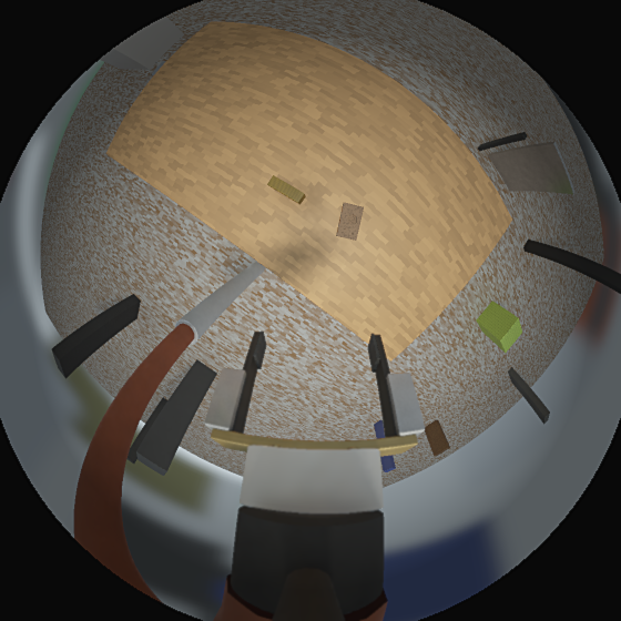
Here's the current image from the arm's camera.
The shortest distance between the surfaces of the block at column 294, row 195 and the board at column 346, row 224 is 3.4in.
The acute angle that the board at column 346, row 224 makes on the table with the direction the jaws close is 80°.
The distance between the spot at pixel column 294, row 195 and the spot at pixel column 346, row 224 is 5.2in.
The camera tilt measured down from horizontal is 66°.
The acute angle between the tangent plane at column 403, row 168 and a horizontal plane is 0°.
